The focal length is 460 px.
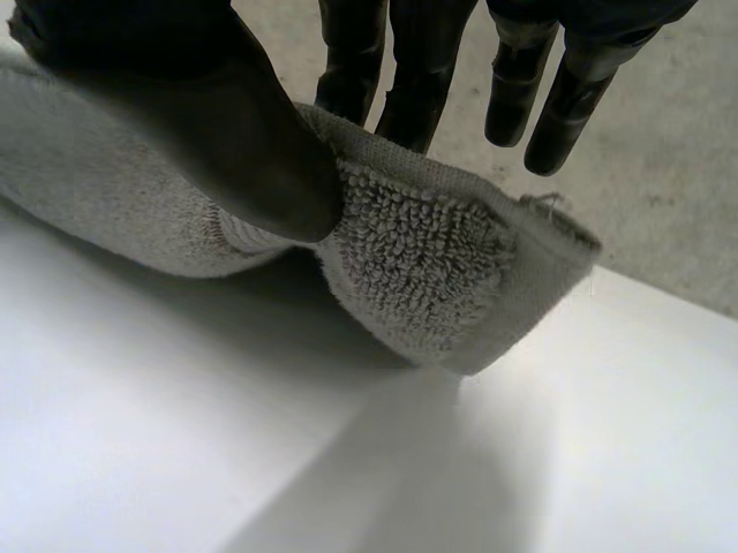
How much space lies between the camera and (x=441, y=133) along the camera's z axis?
27.42 inches

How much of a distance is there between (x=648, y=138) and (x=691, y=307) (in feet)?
0.726

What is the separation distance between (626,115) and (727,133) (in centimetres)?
10.9

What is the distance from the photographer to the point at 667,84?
21.54 inches

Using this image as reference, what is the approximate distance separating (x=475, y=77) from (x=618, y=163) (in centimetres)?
23.0

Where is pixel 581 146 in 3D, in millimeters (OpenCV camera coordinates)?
(292, -170, 608)

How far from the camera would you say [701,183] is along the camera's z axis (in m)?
0.556

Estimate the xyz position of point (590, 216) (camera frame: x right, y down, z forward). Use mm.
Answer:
(313, -79, 627)

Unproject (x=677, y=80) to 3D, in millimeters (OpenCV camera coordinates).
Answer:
(376, -232, 541)

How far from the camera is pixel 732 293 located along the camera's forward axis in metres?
0.570

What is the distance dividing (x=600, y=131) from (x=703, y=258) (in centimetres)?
20.9

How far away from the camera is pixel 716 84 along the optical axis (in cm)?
52.5

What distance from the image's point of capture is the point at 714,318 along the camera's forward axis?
0.557 metres

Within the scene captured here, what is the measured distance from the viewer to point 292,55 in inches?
31.21

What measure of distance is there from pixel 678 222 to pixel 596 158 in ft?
0.431

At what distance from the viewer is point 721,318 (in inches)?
22.07

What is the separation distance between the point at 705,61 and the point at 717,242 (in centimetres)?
21.7

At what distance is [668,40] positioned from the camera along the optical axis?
0.536 meters
